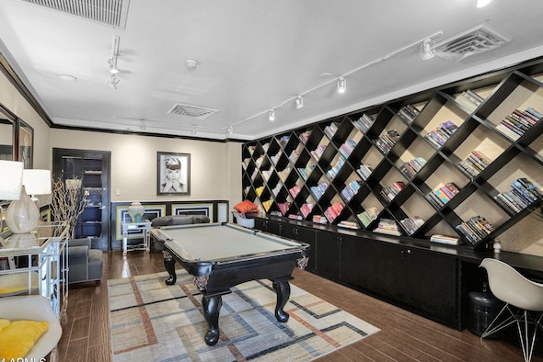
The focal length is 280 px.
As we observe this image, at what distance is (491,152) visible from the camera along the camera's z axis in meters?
3.12

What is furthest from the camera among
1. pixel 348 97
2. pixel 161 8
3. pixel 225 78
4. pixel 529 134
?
pixel 348 97

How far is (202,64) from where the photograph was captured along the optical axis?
125 inches

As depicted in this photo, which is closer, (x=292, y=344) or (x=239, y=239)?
(x=292, y=344)

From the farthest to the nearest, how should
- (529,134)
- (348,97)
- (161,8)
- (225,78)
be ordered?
(348,97) > (225,78) > (529,134) > (161,8)

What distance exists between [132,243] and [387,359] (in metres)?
5.80

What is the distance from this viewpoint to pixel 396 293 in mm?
3367

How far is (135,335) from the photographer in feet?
8.80

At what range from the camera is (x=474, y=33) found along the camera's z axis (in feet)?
8.04

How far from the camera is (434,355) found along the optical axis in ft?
7.84

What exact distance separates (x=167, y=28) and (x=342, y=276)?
369 centimetres

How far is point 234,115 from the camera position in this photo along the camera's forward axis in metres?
5.46

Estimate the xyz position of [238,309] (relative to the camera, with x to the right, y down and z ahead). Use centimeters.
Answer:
(-38, 150, 328)

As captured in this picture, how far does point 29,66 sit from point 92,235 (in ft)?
13.1

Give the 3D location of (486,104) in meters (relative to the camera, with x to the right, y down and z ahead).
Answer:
(2.28, -0.81, 2.98)

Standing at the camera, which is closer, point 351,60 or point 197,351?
point 197,351

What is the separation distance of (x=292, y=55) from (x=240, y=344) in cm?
284

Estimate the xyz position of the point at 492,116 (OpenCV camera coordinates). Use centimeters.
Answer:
(245, -72, 311)

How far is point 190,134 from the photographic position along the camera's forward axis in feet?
23.5

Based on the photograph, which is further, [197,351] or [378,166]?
[378,166]

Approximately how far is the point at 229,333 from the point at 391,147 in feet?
10.1

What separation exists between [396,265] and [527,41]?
2566 mm

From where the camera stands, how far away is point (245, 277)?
2.62 m
